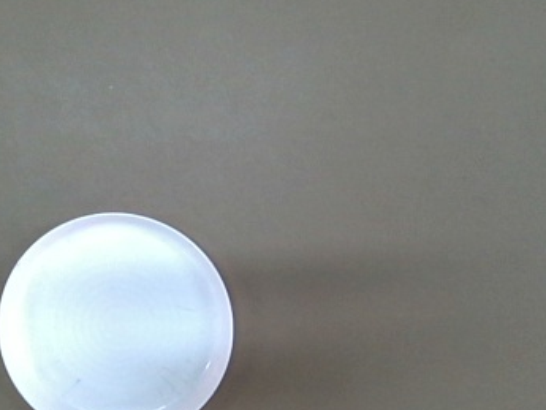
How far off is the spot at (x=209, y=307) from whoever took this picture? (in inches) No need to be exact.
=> 19 inches.
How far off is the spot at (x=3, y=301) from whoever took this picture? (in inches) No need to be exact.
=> 18 inches.
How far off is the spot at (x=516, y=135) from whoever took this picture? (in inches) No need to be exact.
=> 20 inches.
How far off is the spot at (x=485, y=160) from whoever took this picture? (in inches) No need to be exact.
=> 20 inches.
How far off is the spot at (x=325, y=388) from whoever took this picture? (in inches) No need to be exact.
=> 20 inches.
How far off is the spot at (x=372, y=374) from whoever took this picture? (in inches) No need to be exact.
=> 20 inches.
